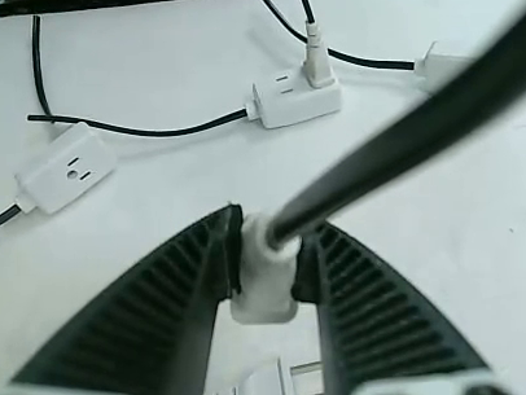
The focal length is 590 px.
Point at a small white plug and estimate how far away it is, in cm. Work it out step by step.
Location: (78, 159)
Edges: (18, 205), (101, 141)
Apparent size = √((101 − 18)² + (205 − 141)²) = 105 px
Actual size ≈ 5.3 cm
Depth = focal length × actual size ÷ apparent size = 590 × 5.3 ÷ 105 = 29.8 cm
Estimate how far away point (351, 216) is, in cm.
28.6
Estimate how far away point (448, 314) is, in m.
0.247
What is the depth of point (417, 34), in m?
0.354
